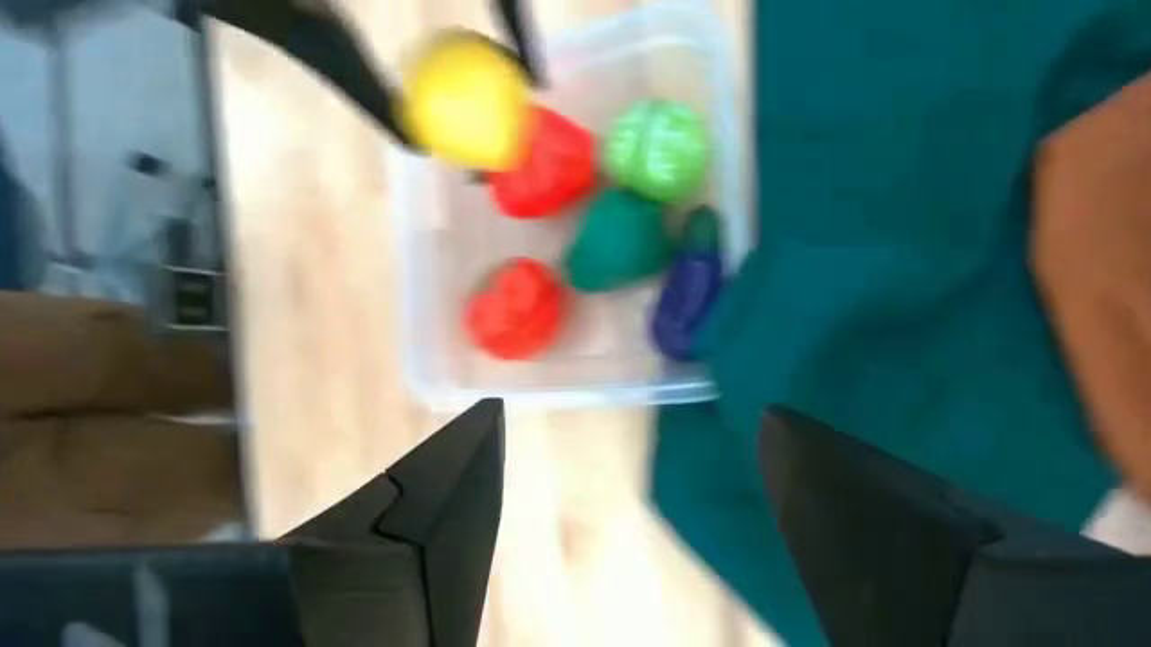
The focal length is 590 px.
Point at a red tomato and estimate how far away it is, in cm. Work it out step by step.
Position in the image: (549, 180)
Endpoints: (517, 216), (577, 127)
Size in pixels = sqrt((577 - 517)^2 + (216 - 127)^2) = 107 px
Physical size: about 5.4 cm
Distance = focal length * physical size / size in pixels = 590 * 5.4 / 107 = 29.8 cm
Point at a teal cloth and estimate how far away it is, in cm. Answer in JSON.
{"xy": [889, 338], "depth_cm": 26.3}
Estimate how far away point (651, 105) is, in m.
0.273
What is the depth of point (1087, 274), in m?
0.223
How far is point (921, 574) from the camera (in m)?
0.067
